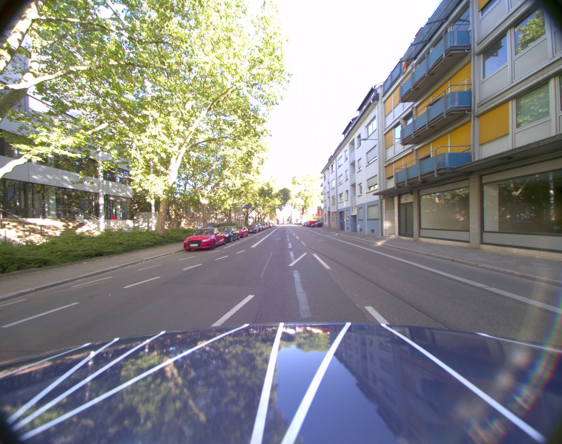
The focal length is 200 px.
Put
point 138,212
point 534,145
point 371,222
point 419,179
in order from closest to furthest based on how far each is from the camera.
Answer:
point 534,145 < point 419,179 < point 371,222 < point 138,212

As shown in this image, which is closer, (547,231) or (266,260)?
(266,260)

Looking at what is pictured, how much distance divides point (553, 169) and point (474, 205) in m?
2.76

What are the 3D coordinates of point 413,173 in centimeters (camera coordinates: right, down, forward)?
(737, -282, 1104)

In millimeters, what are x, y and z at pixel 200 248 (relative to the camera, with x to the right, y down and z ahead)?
(-4848, 1471, 11755)

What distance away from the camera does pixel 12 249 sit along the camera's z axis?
6995mm

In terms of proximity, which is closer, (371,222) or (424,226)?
(424,226)

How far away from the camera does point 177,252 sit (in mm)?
12330

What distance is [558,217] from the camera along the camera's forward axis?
47.8 feet

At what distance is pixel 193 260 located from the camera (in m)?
9.70

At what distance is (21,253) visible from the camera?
269 inches

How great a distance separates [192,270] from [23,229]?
13497 mm

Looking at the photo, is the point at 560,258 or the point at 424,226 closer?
the point at 560,258

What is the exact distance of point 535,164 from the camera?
22.3 feet

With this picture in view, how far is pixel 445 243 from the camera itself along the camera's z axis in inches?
425

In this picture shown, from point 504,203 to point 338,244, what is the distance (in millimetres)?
10685

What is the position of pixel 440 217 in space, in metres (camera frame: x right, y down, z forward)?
(10.24, -0.40, 12.80)

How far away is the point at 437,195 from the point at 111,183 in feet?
109

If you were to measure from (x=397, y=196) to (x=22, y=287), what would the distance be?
1922 centimetres

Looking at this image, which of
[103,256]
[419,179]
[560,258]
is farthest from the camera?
[419,179]

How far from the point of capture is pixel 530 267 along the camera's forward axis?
6207 mm

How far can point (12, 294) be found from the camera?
5.23 meters

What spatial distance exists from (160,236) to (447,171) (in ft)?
57.8
